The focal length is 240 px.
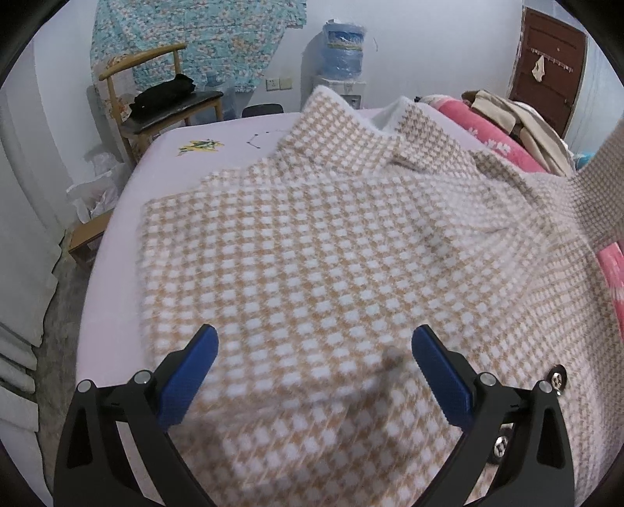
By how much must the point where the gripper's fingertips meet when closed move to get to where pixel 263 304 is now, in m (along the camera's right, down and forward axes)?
(-0.027, -0.011, 0.002)

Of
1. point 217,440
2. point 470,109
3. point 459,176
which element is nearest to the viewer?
point 217,440

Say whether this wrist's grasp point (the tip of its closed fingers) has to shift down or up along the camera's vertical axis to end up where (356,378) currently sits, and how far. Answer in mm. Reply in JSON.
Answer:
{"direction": "down", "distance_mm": 23}

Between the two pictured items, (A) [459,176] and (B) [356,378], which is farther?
(A) [459,176]

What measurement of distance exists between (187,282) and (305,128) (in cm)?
18.8

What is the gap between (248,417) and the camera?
3.90 inches

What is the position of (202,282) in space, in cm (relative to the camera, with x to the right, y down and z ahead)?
(-6.8, 1.2, 13.7)

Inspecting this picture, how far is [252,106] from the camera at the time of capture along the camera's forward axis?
1.150 metres

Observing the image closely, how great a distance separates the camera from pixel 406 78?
1.201 metres

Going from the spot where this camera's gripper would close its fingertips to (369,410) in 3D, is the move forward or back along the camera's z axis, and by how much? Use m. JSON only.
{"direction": "back", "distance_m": 0.024}

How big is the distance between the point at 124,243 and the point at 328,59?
147.6cm

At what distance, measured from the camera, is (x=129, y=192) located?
0.222 m

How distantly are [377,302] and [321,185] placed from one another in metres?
0.110

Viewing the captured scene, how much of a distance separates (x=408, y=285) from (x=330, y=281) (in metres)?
0.051

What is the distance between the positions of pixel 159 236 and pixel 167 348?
0.288 ft

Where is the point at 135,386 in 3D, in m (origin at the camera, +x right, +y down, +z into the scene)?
(-0.057, 0.040, 0.054)

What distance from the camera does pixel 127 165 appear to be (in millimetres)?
946

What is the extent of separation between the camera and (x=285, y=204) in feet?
0.599

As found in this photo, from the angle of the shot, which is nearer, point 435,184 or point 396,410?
point 396,410

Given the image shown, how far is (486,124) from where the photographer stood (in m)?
0.335

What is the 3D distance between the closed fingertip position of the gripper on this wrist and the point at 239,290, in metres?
0.047

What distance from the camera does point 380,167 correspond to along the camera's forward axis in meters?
0.230

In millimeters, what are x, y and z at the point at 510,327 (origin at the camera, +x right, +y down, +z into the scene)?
(144, 47, 125)

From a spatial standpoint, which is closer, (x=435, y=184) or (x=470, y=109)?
(x=435, y=184)

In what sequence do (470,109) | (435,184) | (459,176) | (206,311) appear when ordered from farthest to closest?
1. (470,109)
2. (459,176)
3. (435,184)
4. (206,311)

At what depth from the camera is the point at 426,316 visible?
13.2cm

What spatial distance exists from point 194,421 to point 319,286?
10.5 cm
